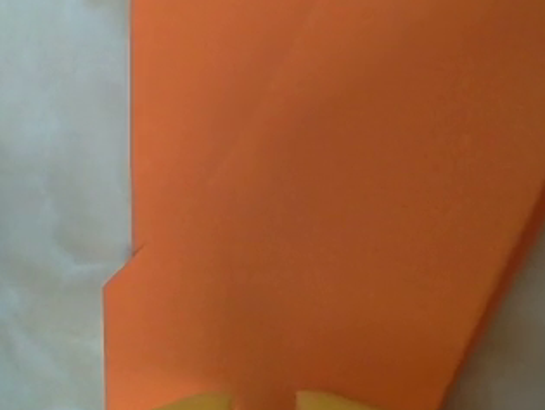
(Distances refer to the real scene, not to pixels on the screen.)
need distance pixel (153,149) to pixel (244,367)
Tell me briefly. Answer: Somewhere around 3.5 cm.
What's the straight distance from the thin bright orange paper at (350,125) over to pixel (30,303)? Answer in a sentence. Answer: The distance is about 7.8 cm.
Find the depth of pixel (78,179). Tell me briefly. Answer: Roughly 11.4 cm.
